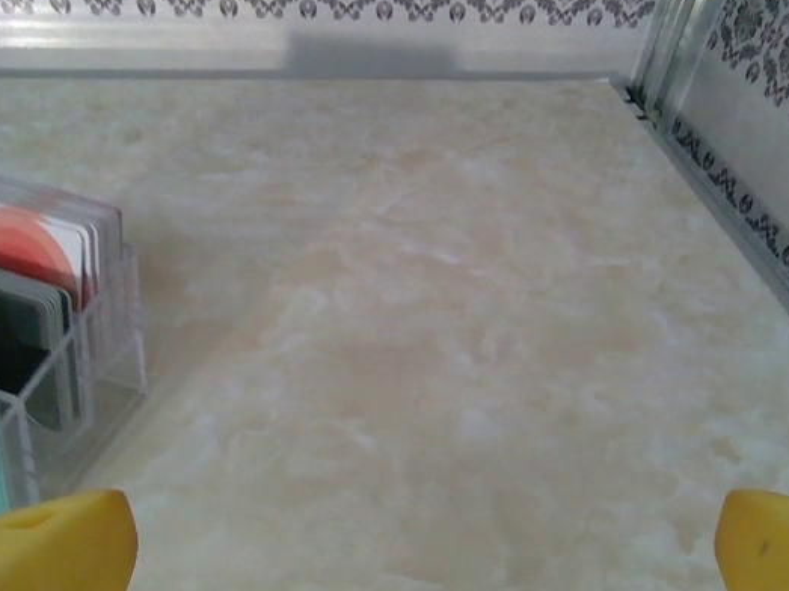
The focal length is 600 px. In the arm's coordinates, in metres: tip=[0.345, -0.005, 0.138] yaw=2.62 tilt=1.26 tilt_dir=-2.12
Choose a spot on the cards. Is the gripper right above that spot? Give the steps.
Cards: at (11, 284)
Where the gripper would land: below the picture
Gap right in the picture ~ -0.137 m
Gap up in the picture ~ 0.107 m
Picture right, in the arm's axes = (cos(yaw), sin(yaw)) = (cos(2.62), sin(2.62)) = (-0.867, 0.498)
Picture up, in the arm's axes = (-sin(yaw), cos(yaw)) = (-0.498, -0.867)
Move = gap right * picture right + gap up * picture up = -0.137 * (-0.867, 0.498) + 0.107 * (-0.498, -0.867) = (0.065, -0.161) m
New position = tip + move = (0.345, -0.005) + (0.065, -0.161) = (0.410, -0.166) m
Distance to move = sqrt(0.065**2 + (-0.161)**2) = 0.174 m
Lined up (within 0.02 m)? 0.174 >= 0.02, so no
